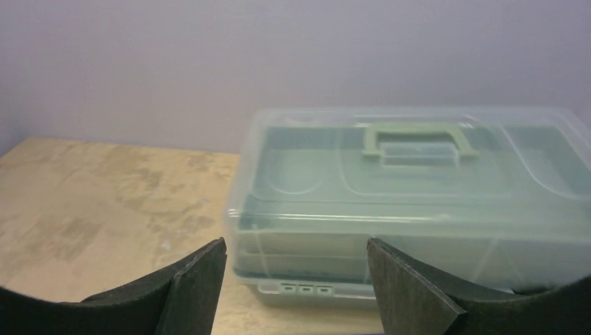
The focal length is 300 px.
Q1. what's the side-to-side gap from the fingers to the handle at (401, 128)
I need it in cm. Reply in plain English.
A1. Taken left-right from the claw, the handle at (401, 128) is located 12.3 cm right.

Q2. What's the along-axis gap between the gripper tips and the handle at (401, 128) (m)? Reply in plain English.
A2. The remaining forward travel before the fingers are even with the handle at (401, 128) is 0.212 m.

